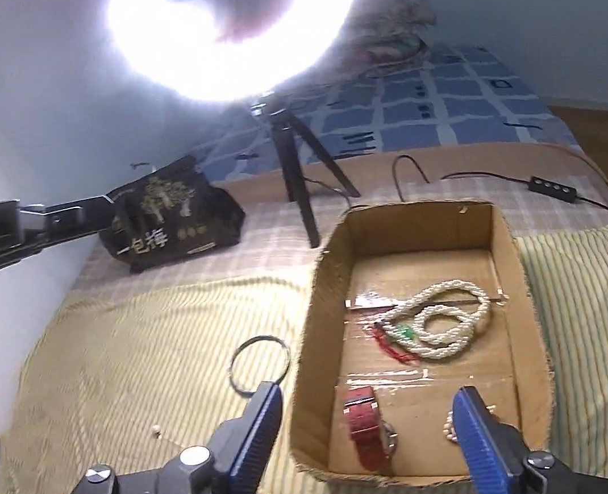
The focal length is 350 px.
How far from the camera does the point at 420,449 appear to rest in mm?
218

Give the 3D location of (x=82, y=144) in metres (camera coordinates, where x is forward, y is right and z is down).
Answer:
(0.676, -0.525, -0.255)

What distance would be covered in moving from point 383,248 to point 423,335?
0.401 ft

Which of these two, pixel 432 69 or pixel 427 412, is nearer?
pixel 427 412

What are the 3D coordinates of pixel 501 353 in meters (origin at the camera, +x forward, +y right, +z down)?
(0.252, 0.167, 0.088)

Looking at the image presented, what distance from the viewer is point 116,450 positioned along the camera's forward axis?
31.1 cm

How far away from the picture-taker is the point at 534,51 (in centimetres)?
116.5

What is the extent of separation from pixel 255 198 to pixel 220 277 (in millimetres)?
180

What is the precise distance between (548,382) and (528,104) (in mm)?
736

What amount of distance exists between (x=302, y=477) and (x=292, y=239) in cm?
30.6

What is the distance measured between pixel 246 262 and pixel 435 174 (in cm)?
29.8

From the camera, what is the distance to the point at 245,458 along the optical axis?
0.249 feet

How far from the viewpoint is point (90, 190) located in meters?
0.702

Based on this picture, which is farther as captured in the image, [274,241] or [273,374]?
[274,241]

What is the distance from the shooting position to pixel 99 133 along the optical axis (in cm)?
72.1

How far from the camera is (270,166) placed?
2.257 feet

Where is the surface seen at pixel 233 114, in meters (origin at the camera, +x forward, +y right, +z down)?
(1.158, -0.258, -0.467)

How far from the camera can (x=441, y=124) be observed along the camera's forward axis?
647mm

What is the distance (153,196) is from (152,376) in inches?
9.66

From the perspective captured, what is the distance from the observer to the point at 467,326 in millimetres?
271

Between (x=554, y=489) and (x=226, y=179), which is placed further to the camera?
(x=226, y=179)

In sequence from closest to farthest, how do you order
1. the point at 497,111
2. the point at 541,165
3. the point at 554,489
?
the point at 554,489, the point at 541,165, the point at 497,111

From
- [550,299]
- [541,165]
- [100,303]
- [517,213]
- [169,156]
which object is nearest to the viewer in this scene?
[550,299]
